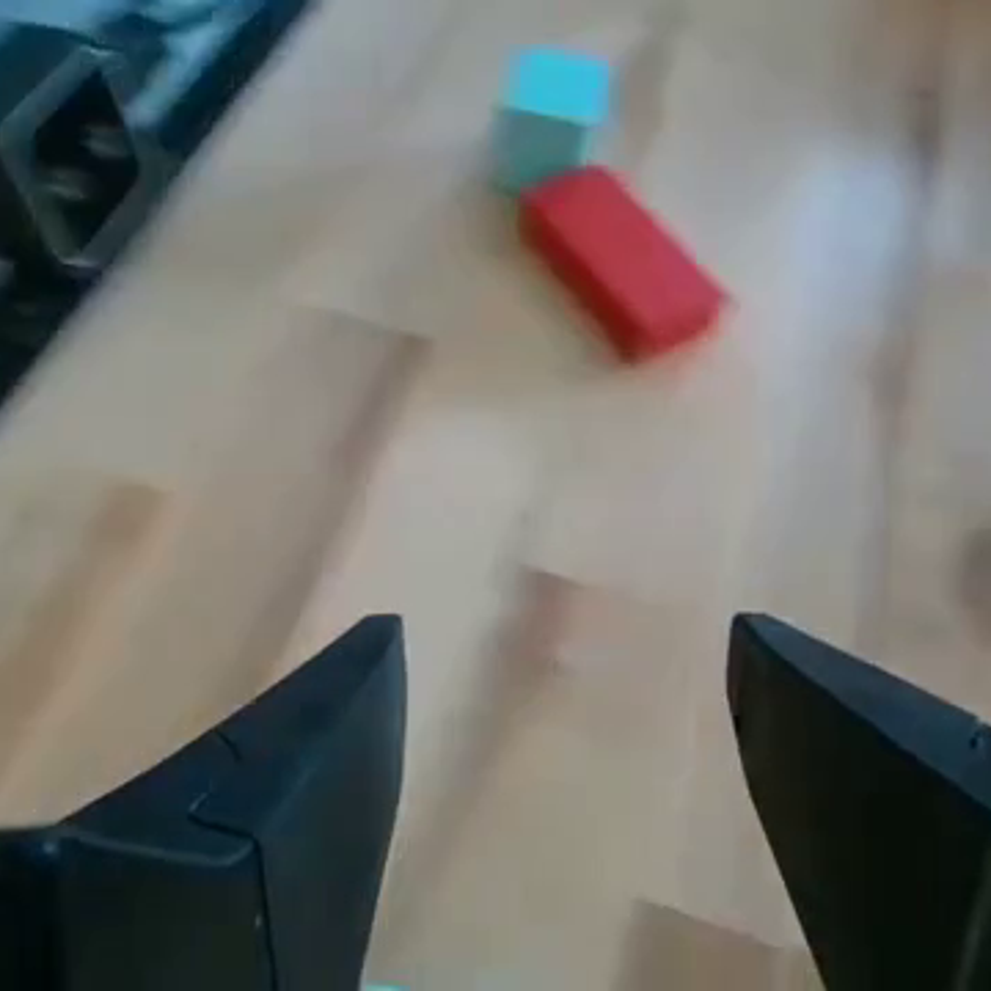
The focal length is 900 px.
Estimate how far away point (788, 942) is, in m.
0.180
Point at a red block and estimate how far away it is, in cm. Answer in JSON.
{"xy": [615, 257], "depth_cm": 25.0}
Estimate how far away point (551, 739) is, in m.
0.197
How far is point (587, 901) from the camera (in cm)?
18.2
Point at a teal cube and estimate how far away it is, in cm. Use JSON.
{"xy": [551, 111], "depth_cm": 25.4}
